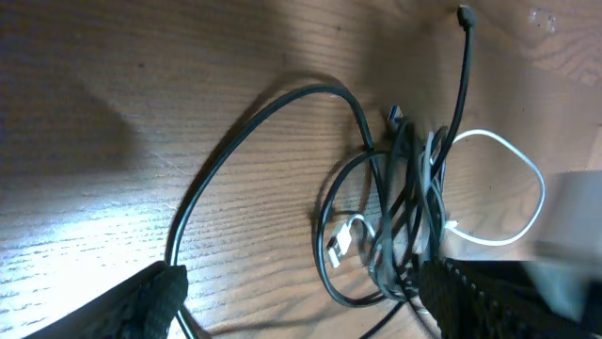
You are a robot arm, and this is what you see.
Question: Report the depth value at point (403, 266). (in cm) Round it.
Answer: ~24 cm

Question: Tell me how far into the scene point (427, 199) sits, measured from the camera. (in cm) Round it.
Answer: ~23 cm

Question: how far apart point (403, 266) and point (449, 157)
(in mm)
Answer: ~108 mm

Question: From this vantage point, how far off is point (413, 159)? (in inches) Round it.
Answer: ~9 in

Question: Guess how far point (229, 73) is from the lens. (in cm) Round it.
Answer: ~13 cm

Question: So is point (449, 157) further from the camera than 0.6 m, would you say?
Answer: no

